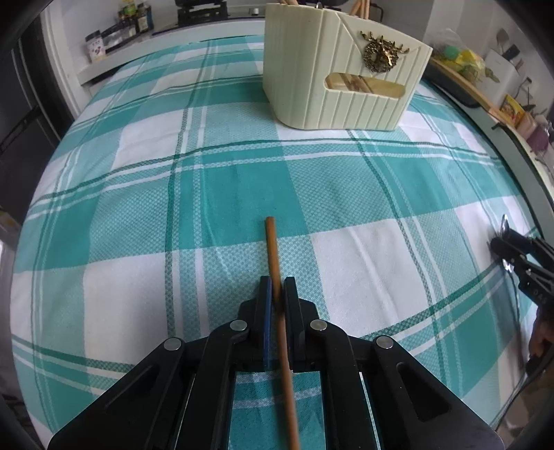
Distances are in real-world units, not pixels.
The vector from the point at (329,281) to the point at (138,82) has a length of 44.9 centimetres.
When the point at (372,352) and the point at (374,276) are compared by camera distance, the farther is the point at (374,276).
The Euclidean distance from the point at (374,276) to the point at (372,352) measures 7.2 centimetres.
